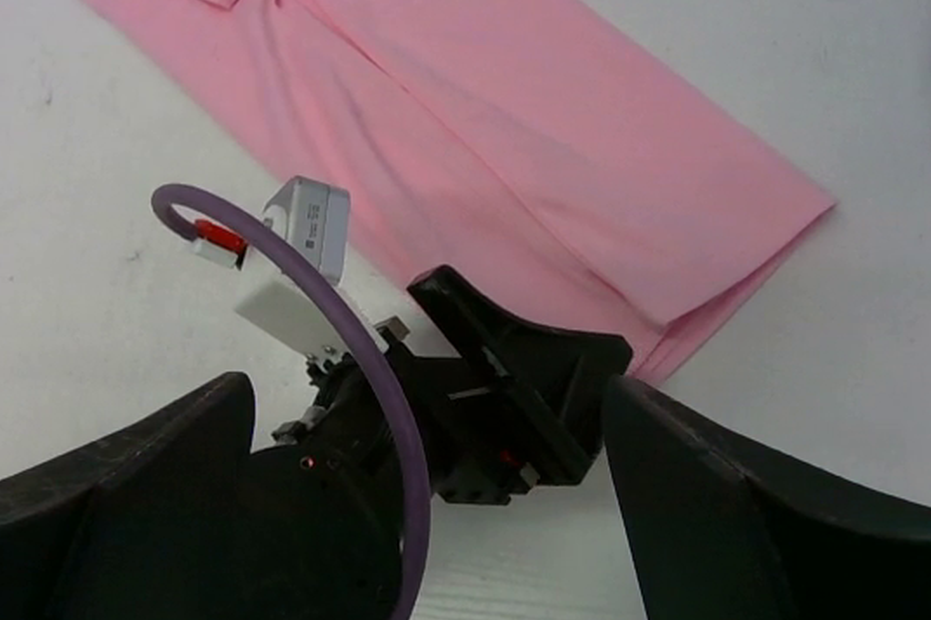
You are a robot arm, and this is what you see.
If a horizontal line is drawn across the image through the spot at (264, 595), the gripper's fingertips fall above it.
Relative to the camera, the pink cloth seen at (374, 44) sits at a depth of 0.469 meters.
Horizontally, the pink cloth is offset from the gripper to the left.
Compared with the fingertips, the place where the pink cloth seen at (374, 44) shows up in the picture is higher.
